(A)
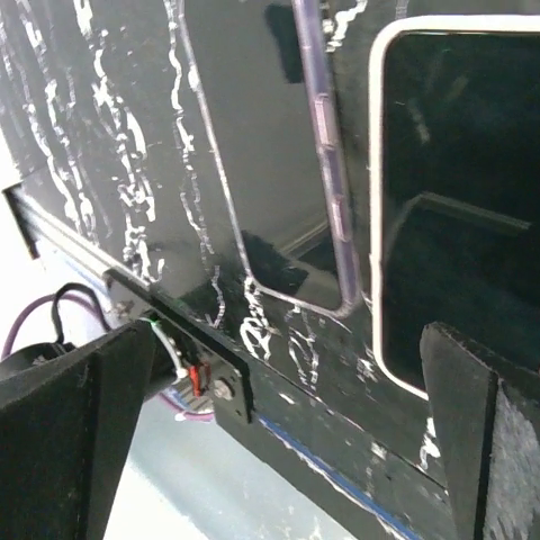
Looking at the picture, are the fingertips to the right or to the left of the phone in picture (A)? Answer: left
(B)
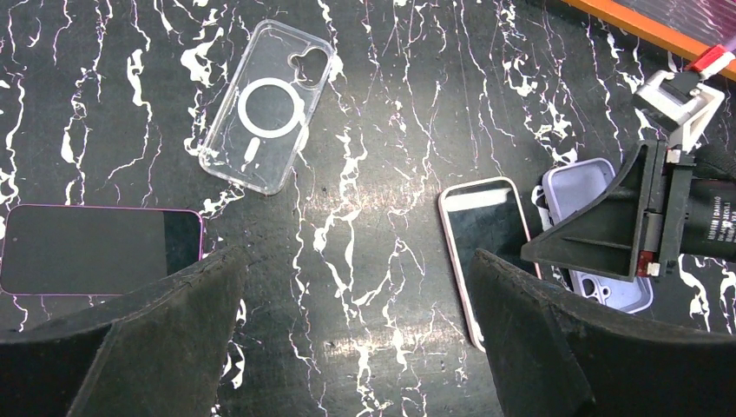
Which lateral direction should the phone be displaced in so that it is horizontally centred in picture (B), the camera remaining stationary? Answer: right
